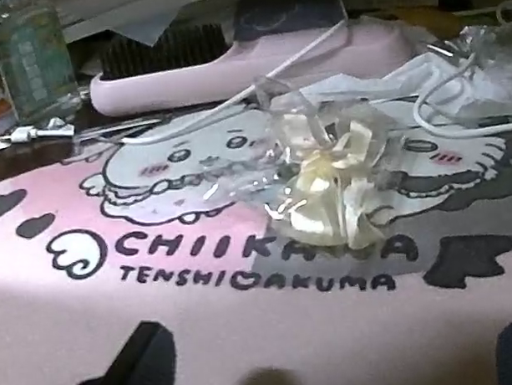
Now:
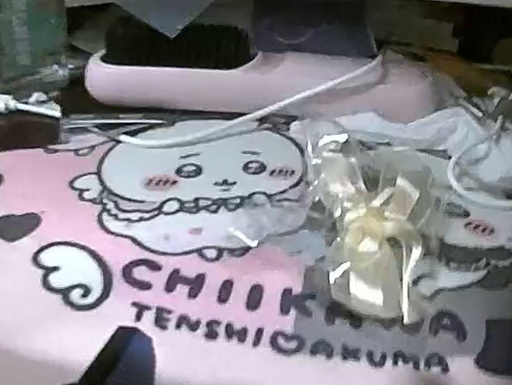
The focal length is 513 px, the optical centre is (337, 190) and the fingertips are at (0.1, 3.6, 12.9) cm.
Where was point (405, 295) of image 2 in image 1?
[351, 223]
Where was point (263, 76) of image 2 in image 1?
[238, 63]
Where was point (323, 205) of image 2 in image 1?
[287, 161]
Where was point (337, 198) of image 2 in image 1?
[295, 151]
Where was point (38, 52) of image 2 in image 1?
[51, 85]
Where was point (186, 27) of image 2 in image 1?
[162, 35]
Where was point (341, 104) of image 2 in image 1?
[311, 72]
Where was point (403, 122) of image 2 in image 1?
[375, 77]
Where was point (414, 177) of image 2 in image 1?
[367, 120]
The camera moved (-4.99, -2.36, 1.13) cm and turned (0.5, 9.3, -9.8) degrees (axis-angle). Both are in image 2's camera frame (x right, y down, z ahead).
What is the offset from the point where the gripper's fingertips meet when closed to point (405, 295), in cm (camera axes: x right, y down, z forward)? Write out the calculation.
Same point in image 1: (351, 223)
Lens distortion: small
With the camera's turn undone = (351, 223) rotated by (-0.5, -9.3, 9.8) degrees = (261, 223)
Disparity in x = 261 - 405 = -144 px
Pixels from centre = 261 - 337 = -76 px
Depth = (focal length × move right - pixels from centre × move ahead) / disparity = (513 × (-4.99) - (-76) × 1.13) / (-144) = (-2559.87 - (-85.88)) / (-144) = -2473.99 / (-144) = 17.2 cm
Right of the camera = (x - centre x) × depth / focal length = (405 - 337) × 17.2 / 513 = 2.3 cm
Down from the camera = (y - centre y) × depth / focal length = (295 - 190) × 17.2 / 513 = 3.5 cm
Offset = (right, down, depth) - fingertips = (2.3, 3.5, 17.2) - (0.1, 3.6, 12.9) = (2.2, -0.1, 4.3) cm
Between the fingers? no
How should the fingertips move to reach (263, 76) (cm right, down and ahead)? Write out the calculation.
Same point in image 1: (238, 63)
Lens distortion: small
With the camera's turn undone = (238, 63) rotated by (-0.5, -9.3, 9.8) degrees = (173, 40)
Disparity in x = 173 - 263 = -90 px
Pixels from centre = 173 - 337 = -164 px
Depth = (focal length × move right - pixels from centre × move ahead) / disparity = (513 × (-4.99) - (-164) × 1.13) / (-90) = (-2559.87 - (-185.32)) / (-90) = -2374.55 / (-90) = 26.4 cm
Right of the camera ≈ -3.9 cm
Down from the camera ≈ -6.0 cm
Offset = (right, down, depth) - fingertips = (-3.9, -6.0, 26.4) - (0.1, 3.6, 12.9) = (-4.0, -9.6, 13.5) cm
Between the fingers? no
